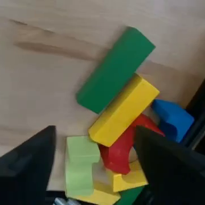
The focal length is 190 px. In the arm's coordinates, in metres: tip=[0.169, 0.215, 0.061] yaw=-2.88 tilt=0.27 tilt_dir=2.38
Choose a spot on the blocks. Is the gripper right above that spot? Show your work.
Blocks: pixel (118, 128)
Spot straight below the gripper: (82, 83)
Error right in the picture ≈ 0.034 m
Error up in the picture ≈ -0.046 m
Picture right, in the arm's axes = (cos(yaw), sin(yaw)) = (cos(-2.88), sin(-2.88)) = (-0.966, -0.259)
Picture up, in the arm's axes = (-sin(yaw), cos(yaw)) = (0.259, -0.966)
Move = error right × picture right + error up × picture up = 0.034 × (-0.966, -0.259) + (-0.046) × (0.259, -0.966) = (-0.045, 0.036) m
Goal = tip + move = (0.169, 0.215) + (-0.045, 0.036) = (0.124, 0.251) m
Distance to move = √((-0.045)² + 0.036²) = 0.058 m
Lined up (within 0.02 m)? 0.058 ≥ 0.02, so no
